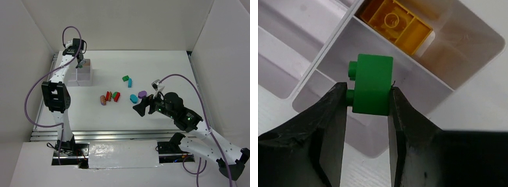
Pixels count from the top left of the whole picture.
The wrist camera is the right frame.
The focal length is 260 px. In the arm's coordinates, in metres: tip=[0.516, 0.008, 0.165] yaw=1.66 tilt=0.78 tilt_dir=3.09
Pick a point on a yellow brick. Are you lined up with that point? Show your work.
Yellow brick: pixel (397, 24)
Going straight down, the gripper lands at: (367, 91)
Error right in the image ≈ 0.034 m
Error up in the image ≈ 0.042 m
Image right, in the arm's axes = (cos(yaw), sin(yaw)) = (cos(1.66), sin(1.66)) = (-0.089, 0.996)
Image up, in the arm's axes = (-sin(yaw), cos(yaw)) = (-0.996, -0.089)
Move = error right × image right + error up × image up = 0.034 × (-0.089, 0.996) + 0.042 × (-0.996, -0.089) = (-0.045, 0.030) m
Target = tip + move = (0.516, 0.008) + (-0.045, 0.030) = (0.471, 0.038) m
Distance to move = √((-0.045)² + 0.030²) = 0.054 m
Lined up (within 0.02 m)? 0.054 ≥ 0.02, so no
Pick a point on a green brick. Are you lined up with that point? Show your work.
Green brick: pixel (372, 83)
Going straight down, the gripper lands at: (367, 91)
Error right in the image ≈ 0.003 m
Error up in the image ≈ 0.005 m
Image right, in the arm's axes = (cos(yaw), sin(yaw)) = (cos(1.66), sin(1.66)) = (-0.089, 0.996)
Image up, in the arm's axes = (-sin(yaw), cos(yaw)) = (-0.996, -0.089)
Move = error right × image right + error up × image up = 0.003 × (-0.089, 0.996) + 0.005 × (-0.996, -0.089) = (-0.005, 0.003) m
Target = tip + move = (0.516, 0.008) + (-0.005, 0.003) = (0.511, 0.011) m
Distance to move = √((-0.005)² + 0.003²) = 0.006 m
Lined up (within 0.02 m)? 0.006 < 0.02, so yes
